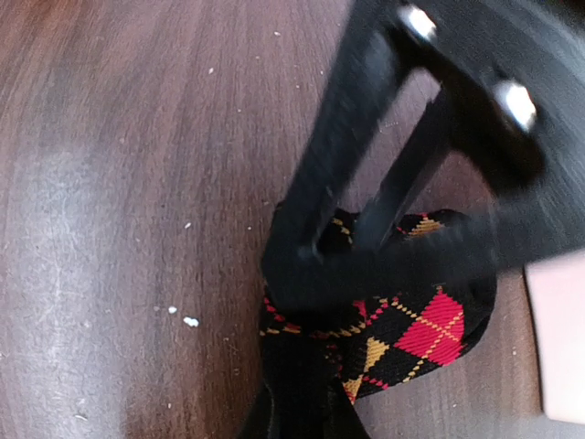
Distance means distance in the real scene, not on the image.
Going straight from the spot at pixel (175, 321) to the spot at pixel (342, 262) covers six centimetres.
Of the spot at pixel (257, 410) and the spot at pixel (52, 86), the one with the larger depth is the spot at pixel (52, 86).
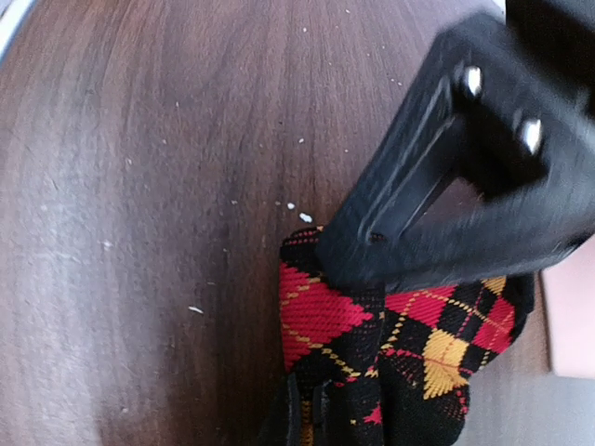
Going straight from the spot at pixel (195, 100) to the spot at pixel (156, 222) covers five centimetres.
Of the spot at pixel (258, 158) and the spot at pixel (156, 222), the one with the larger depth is the spot at pixel (258, 158).
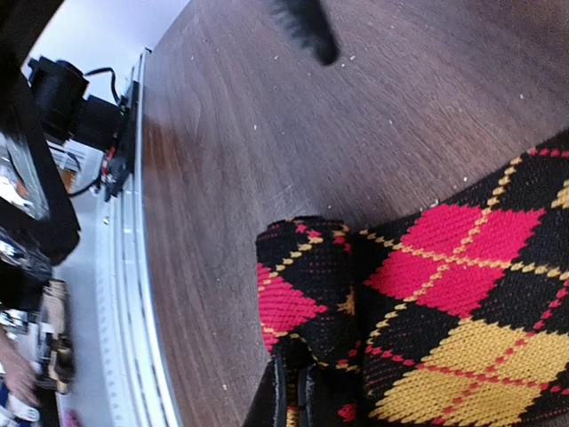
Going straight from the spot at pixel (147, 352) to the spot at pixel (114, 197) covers twenty centimetres.
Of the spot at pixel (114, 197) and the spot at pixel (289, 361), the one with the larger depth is the spot at pixel (114, 197).
